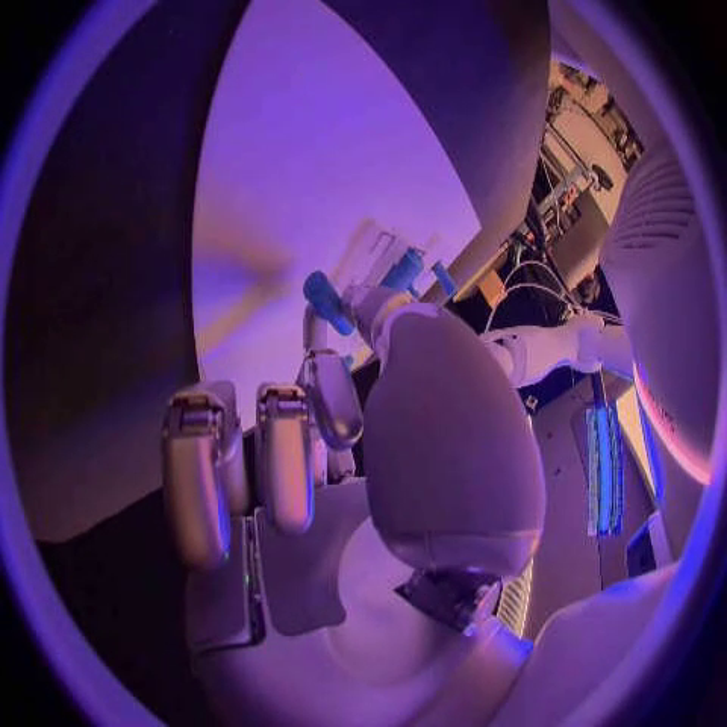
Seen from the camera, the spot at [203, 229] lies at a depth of 6.5 cm.
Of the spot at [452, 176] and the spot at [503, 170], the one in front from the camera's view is the spot at [452, 176].
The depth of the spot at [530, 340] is 34.0 cm.
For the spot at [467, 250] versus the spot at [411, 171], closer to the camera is the spot at [411, 171].
